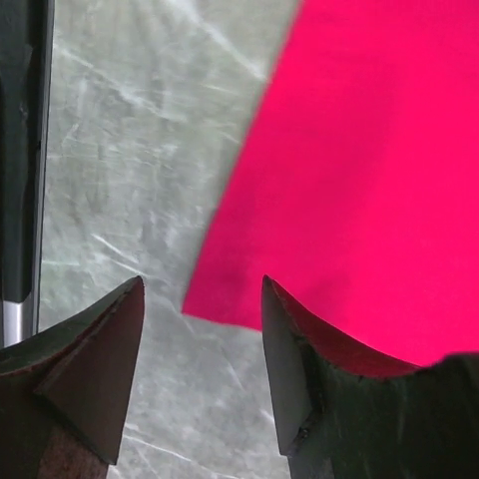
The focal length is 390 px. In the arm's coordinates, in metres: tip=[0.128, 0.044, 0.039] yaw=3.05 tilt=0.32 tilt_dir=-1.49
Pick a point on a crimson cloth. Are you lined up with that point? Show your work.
Crimson cloth: at (376, 194)
Going straight down, the gripper lands at: (207, 239)
Gap right in the picture ≈ 0.069 m
Gap up in the picture ≈ 0.025 m
Picture right, in the arm's axes = (cos(yaw), sin(yaw)) = (cos(3.05), sin(3.05)) = (-0.996, 0.091)
Picture up, in the arm's axes = (-sin(yaw), cos(yaw)) = (-0.091, -0.996)
Move = gap right × picture right + gap up × picture up = 0.069 × (-0.996, 0.091) + 0.025 × (-0.091, -0.996) = (-0.071, -0.019) m
Target = tip + move = (0.128, 0.044) + (-0.071, -0.019) = (0.057, 0.025) m
Length of the move = √((-0.071)² + (-0.019)²) = 0.073 m
Lined up (within 0.02 m)? 0.073 ≥ 0.02, so no
